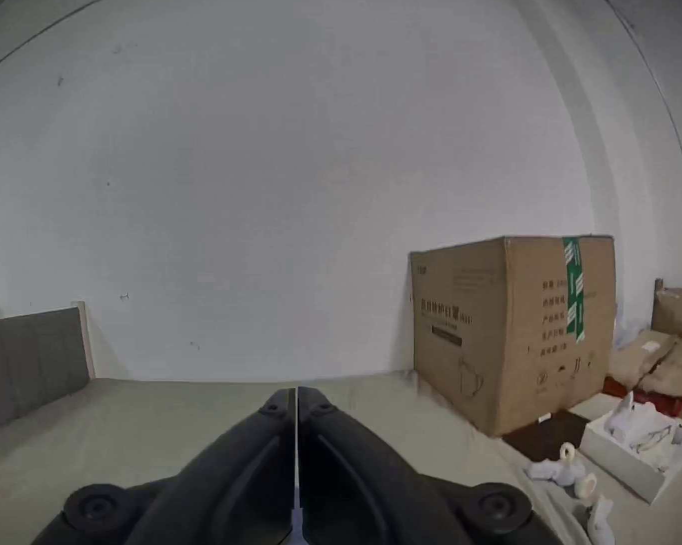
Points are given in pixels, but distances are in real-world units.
**Distance between the spot at (364, 241) and the spot at (405, 117) please**
About 0.629 m.

**Could you work out the distance between the spot at (369, 400) and the spot at (179, 155)?**
About 1.264 m.

**Quick one: depth of the spot at (265, 343)?**
About 1.103 m.

**Which is closer: the spot at (369, 400), the spot at (451, 232)?**
The spot at (369, 400).

**Kindly provide the distance between the spot at (265, 343) and the spot at (451, 232).**
About 0.933 m.

**Estimate depth: the spot at (405, 117).**
About 1.190 m.

**Depth to the spot at (179, 155), please.**
About 1.051 m.

**What's the depth of the spot at (198, 281) in this frame?**
About 1.065 m.

